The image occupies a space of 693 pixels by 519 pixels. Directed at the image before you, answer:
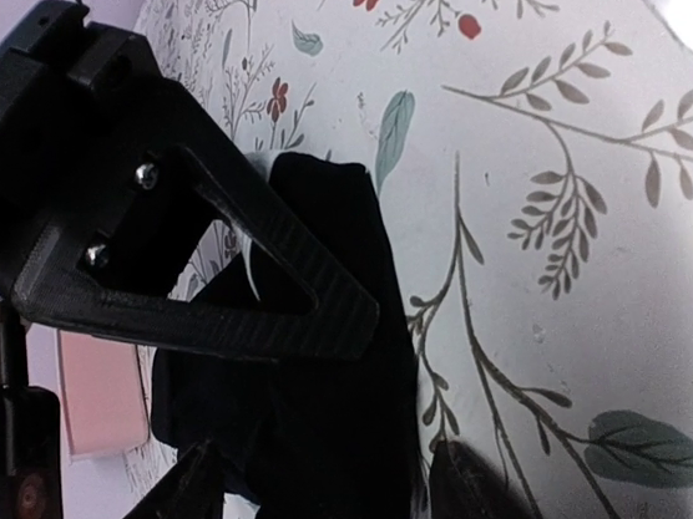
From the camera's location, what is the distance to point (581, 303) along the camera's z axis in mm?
74

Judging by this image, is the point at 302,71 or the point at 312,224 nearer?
the point at 312,224

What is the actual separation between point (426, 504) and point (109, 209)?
11.0 cm

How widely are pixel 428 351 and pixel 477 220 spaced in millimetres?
35

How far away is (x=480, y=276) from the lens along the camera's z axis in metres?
0.093

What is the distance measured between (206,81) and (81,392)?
0.967 ft

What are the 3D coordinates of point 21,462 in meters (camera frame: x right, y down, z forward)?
(-0.087, 0.056, 0.082)

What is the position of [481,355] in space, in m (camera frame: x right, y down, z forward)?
(0.031, 0.022, 0.092)

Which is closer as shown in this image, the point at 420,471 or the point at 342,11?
the point at 420,471

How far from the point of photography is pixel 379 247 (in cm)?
11.5

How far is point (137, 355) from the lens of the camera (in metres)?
0.383

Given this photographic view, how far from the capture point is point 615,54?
0.214ft

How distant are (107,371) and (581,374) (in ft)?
1.312

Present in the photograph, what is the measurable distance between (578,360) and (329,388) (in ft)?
0.186

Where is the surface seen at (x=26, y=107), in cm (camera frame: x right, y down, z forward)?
(-6.5, -3.1, 6.5)

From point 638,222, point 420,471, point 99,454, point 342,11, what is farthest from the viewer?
point 99,454

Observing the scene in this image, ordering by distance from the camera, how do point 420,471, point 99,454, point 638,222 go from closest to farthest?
point 638,222 → point 420,471 → point 99,454

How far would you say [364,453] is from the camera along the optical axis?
0.097m

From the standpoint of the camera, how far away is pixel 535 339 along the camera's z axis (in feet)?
0.267

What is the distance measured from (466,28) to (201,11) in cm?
25.0

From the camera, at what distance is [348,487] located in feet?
0.308

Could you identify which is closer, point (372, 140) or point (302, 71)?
point (372, 140)

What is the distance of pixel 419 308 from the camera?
0.107 metres
